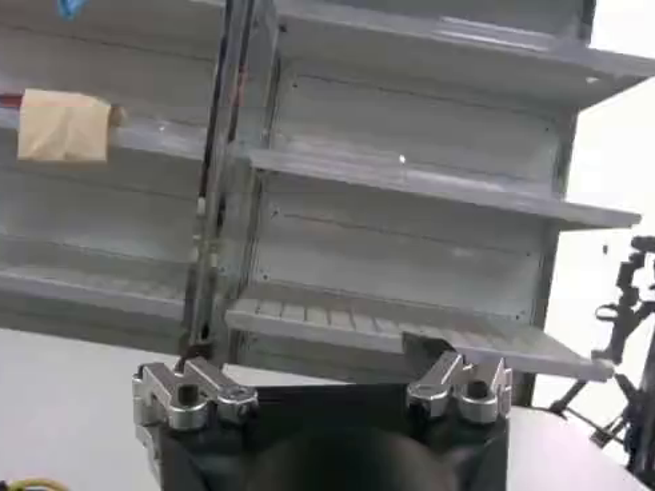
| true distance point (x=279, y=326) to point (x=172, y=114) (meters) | 0.8 |
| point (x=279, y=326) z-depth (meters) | 1.0 |
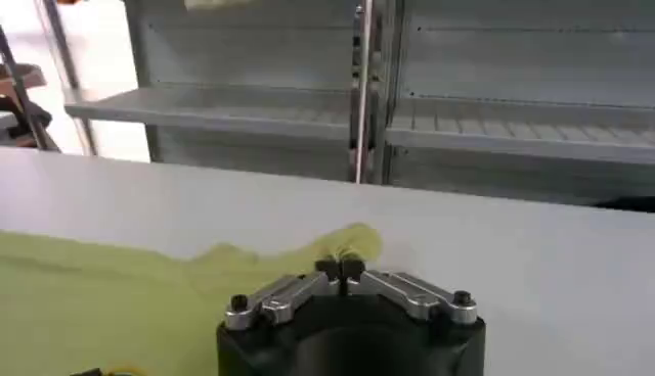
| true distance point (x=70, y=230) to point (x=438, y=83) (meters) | 1.1 |
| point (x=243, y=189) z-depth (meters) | 0.4 |
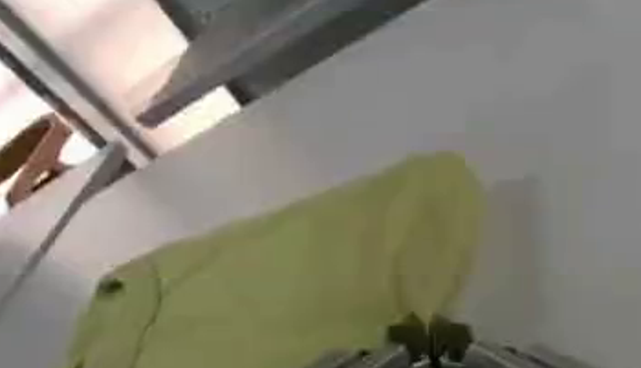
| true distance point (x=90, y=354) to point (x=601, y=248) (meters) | 0.4 |
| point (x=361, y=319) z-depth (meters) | 0.3 |
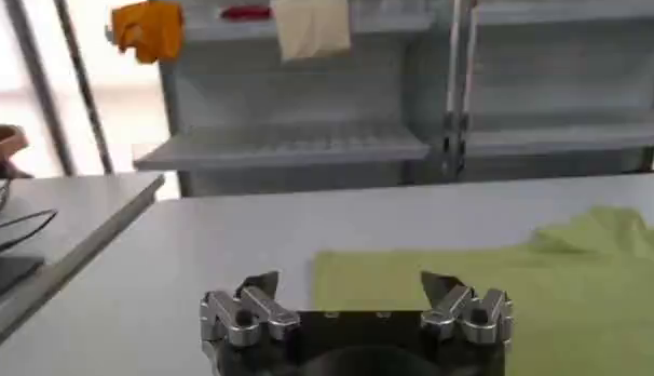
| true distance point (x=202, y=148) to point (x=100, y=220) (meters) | 0.7 |
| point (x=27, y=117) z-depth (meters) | 1.7 |
